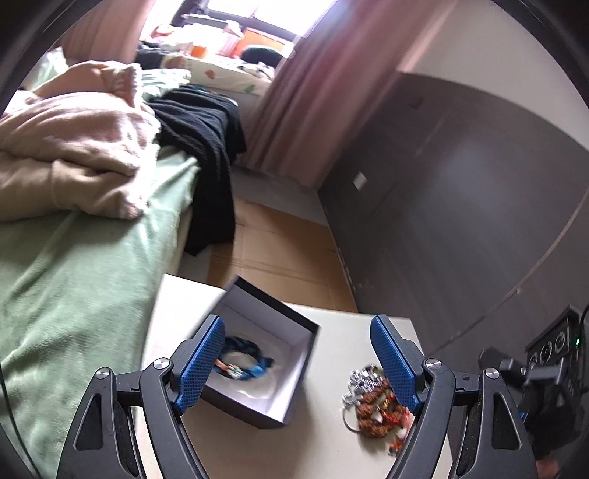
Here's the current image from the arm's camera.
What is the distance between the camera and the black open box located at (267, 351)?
That's 24.1 centimetres.
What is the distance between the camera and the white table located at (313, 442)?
That's 18.4 centimetres.
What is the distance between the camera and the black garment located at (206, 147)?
That's 50.1 centimetres.
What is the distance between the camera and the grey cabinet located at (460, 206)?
That's 65.8 centimetres.
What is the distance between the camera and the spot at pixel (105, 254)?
That's 21.0 centimetres.
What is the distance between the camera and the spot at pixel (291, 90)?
That's 109.7 centimetres.
